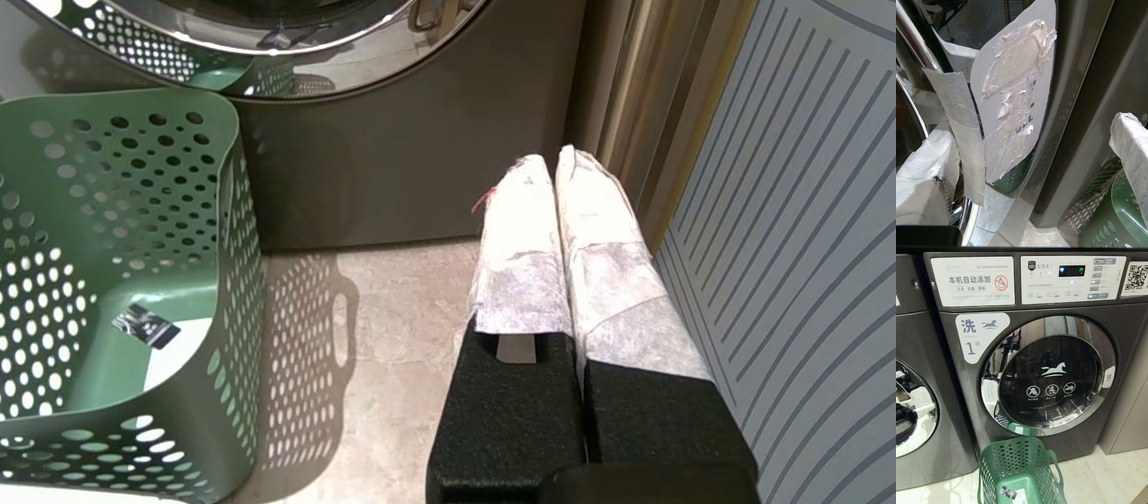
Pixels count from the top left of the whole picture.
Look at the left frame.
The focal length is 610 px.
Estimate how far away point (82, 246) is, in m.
0.746
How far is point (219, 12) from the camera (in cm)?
60.2
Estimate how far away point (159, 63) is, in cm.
62.6
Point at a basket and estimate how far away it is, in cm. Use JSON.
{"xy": [69, 278], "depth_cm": 74.1}
